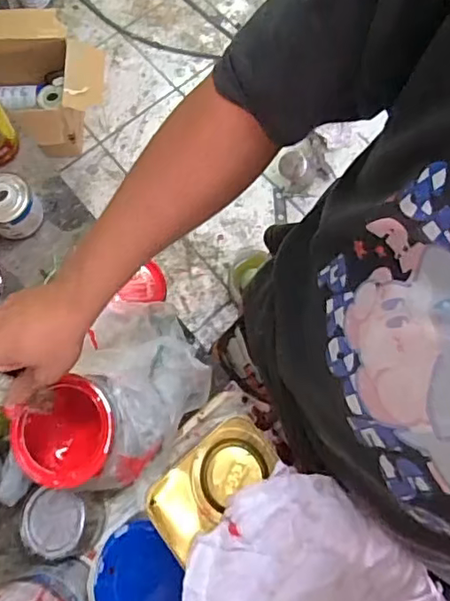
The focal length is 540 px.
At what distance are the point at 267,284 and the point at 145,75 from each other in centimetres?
134.7

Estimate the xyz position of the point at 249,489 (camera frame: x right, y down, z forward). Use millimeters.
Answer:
(14, 135, 445)

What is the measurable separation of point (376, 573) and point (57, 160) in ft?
4.66

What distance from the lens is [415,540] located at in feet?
1.29

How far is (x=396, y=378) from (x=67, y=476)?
1.181 feet

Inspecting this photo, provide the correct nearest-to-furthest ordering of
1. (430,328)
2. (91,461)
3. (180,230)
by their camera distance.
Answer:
(430,328) < (180,230) < (91,461)

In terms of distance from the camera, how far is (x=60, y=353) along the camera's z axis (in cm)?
44.7

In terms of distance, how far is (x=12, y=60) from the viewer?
56.27 inches

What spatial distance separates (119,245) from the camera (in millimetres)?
423

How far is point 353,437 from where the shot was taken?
1.271 ft

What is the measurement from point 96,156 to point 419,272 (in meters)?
1.43

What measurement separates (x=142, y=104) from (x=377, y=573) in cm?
150.2

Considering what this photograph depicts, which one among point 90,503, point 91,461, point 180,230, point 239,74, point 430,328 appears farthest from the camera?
point 90,503

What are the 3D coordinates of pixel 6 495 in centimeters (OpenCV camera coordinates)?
(-24.3, 20.7, 62.0)

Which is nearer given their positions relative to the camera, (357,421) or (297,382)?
(357,421)

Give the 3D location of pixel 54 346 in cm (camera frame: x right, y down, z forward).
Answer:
(-14.1, 3.5, 44.3)

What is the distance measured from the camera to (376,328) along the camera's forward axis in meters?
0.34

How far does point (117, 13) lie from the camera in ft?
5.65

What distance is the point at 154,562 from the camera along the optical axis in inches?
22.47

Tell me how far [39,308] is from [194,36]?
1.57 meters

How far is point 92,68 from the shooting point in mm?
1355

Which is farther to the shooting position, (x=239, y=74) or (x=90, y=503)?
(x=90, y=503)
